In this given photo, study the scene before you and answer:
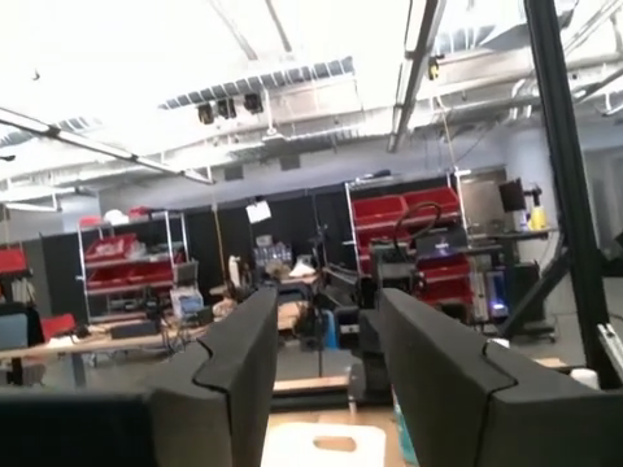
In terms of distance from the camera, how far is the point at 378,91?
15.020 feet

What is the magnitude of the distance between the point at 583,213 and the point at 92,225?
17.822ft

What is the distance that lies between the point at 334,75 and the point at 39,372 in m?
3.583

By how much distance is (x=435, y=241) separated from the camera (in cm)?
451.7

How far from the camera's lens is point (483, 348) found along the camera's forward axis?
0.236 feet

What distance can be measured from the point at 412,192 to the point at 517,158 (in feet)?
4.009

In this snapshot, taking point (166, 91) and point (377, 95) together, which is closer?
point (166, 91)

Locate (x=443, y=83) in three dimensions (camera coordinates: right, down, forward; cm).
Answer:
(133.9, -153.0, 434.9)

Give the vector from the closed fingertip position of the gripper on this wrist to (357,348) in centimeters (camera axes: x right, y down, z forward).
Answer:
(6.3, 15.1, 51.9)

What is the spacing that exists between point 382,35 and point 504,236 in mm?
2156

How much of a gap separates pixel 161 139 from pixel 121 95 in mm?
989

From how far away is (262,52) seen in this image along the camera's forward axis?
3.703 m

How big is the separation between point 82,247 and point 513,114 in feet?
17.485

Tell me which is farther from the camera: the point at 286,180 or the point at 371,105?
the point at 286,180

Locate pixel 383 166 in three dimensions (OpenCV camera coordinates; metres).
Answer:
(0.837, -0.783, 4.981)

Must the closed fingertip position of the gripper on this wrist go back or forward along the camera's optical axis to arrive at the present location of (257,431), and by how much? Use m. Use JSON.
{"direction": "back", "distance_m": 0.030}

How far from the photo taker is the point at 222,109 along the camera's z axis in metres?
4.465

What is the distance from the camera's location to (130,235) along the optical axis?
4.993m

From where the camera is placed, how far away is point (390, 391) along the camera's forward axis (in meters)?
0.762

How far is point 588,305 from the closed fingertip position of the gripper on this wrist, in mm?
757

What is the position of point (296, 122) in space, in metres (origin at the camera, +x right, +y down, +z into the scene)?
(-0.178, -1.275, 4.838)

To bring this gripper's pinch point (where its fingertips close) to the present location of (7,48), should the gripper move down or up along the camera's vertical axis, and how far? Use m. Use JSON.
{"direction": "up", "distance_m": 1.398}

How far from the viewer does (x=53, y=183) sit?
504.9 centimetres

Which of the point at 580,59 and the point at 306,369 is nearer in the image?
the point at 306,369

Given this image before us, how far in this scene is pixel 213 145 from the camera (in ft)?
16.759

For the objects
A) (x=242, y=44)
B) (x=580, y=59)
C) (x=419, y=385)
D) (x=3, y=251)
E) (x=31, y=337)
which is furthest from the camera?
(x=580, y=59)

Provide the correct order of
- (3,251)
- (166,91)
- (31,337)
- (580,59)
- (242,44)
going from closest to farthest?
1. (31,337)
2. (3,251)
3. (242,44)
4. (166,91)
5. (580,59)
